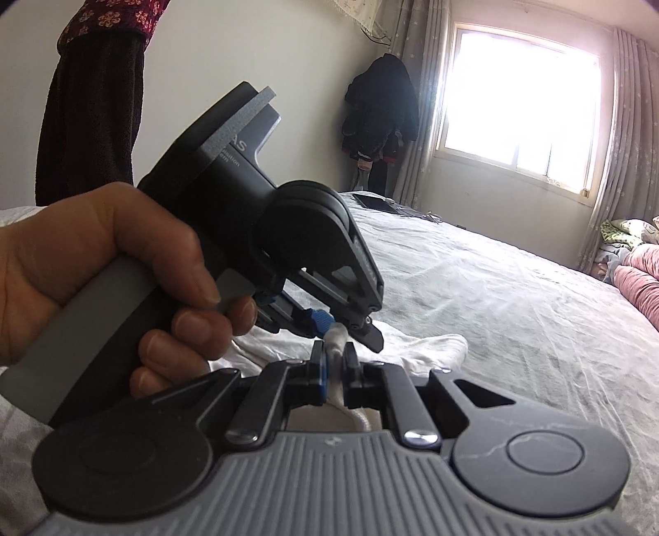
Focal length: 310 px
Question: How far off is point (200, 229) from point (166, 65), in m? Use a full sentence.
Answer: The vector from point (166, 65) to point (200, 229) has a length of 1.476 meters.

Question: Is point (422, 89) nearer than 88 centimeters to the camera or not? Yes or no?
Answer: no

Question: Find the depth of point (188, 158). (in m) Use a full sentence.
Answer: The estimated depth of point (188, 158) from the camera is 0.094 meters.

